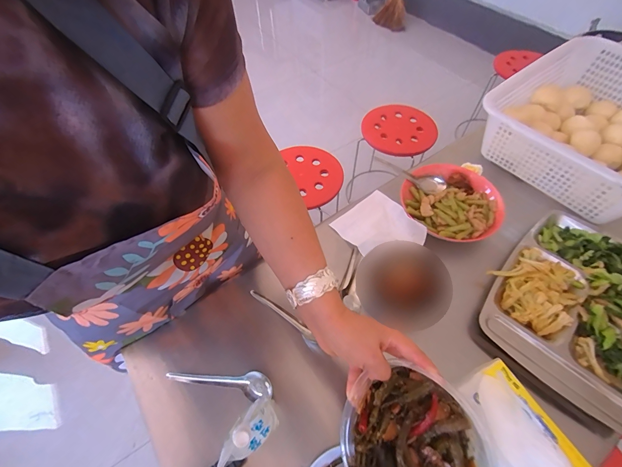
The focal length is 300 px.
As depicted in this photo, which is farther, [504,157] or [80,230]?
[504,157]

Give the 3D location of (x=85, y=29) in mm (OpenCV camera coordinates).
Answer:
(-117, -106, 154)

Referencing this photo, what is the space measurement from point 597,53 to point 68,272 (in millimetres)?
1184

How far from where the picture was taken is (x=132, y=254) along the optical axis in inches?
9.63

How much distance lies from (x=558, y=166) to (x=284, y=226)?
56.9 centimetres

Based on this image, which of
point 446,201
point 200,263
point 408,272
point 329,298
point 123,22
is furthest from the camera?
point 446,201

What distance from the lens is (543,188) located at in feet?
2.087

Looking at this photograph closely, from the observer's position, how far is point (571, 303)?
0.496m

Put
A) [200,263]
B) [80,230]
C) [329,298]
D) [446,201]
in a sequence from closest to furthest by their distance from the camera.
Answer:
[80,230] < [329,298] < [200,263] < [446,201]

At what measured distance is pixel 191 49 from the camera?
20.1 centimetres

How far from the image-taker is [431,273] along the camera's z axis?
46.6cm

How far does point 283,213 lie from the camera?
1.078ft

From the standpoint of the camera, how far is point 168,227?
0.237 metres

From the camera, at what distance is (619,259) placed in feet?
1.725

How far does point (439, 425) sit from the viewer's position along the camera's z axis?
0.339m

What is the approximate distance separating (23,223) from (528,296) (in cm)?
63.9

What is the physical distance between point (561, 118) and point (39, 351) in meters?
2.186

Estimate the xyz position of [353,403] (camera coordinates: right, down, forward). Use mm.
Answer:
(50, 203, 353)

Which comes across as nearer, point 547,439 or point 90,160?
point 90,160

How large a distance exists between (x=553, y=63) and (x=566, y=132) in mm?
167

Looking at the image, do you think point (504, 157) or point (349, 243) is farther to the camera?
point (504, 157)

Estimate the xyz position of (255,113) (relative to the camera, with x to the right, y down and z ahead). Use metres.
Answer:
(-0.056, -0.121, 0.298)

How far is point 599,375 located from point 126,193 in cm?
65.2
